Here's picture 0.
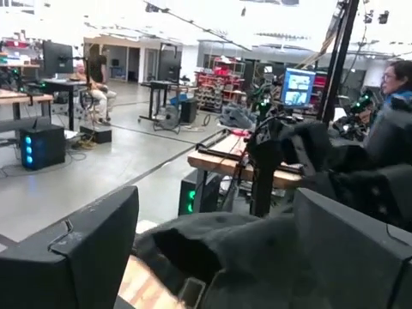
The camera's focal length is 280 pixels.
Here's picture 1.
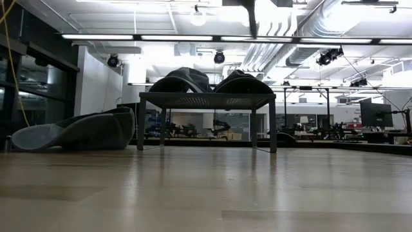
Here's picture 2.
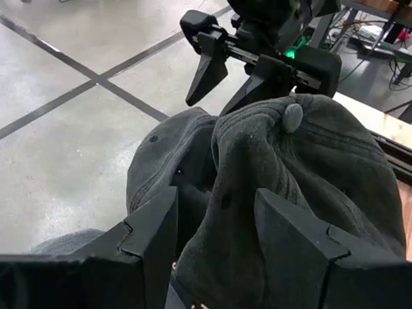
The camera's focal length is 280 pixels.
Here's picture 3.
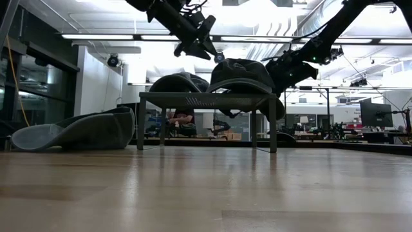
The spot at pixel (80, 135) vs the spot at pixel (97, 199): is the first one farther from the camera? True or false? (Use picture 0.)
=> True
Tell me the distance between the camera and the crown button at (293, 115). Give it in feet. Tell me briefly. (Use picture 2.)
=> 0.5 feet.
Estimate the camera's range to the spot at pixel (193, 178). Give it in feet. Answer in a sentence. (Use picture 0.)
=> That's 7.7 feet.
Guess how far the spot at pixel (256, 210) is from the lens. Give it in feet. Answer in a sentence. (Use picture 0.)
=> The spot at pixel (256, 210) sits about 2.3 feet away.
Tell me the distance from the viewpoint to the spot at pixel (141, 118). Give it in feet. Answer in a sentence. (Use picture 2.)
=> It's 5.8 feet away.
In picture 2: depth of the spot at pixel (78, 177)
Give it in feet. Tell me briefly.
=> 4.6 feet.
